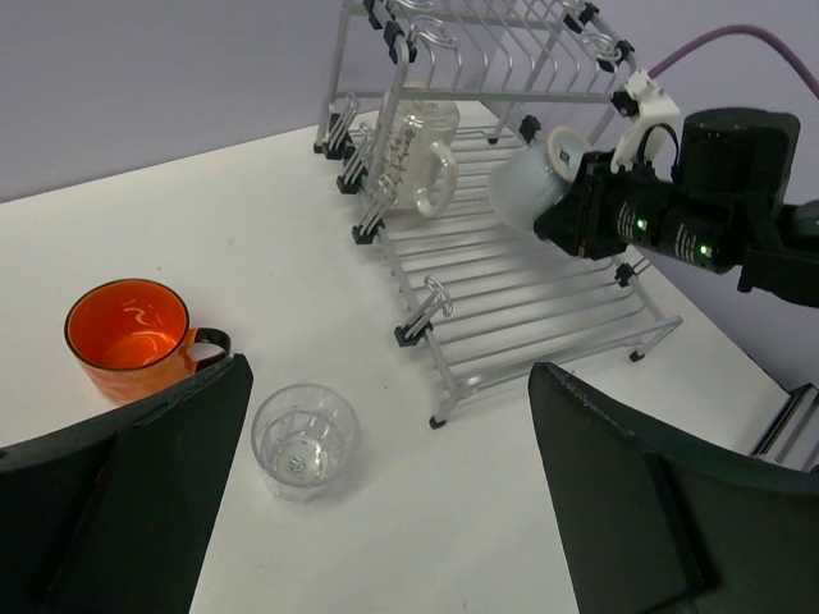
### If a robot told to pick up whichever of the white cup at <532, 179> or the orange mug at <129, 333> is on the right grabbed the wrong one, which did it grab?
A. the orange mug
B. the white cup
A

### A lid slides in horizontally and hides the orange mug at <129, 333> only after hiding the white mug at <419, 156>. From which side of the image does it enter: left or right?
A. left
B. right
B

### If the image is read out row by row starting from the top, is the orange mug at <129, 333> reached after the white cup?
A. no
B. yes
B

